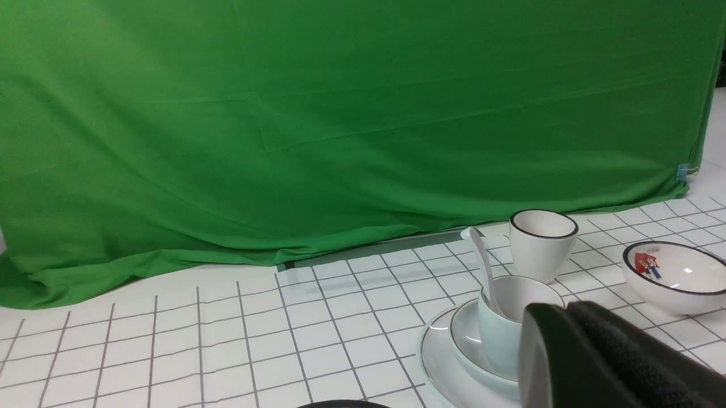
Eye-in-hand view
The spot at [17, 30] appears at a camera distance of fifty-five centimetres.
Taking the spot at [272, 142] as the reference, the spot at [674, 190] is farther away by twenty-one centimetres.
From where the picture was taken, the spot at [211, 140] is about sixty-three centimetres away.
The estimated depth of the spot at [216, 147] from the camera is sixty-four centimetres.
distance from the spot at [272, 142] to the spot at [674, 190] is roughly sixty-seven centimetres
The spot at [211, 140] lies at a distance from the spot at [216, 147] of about one centimetre.
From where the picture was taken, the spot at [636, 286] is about fifty-seven centimetres away.
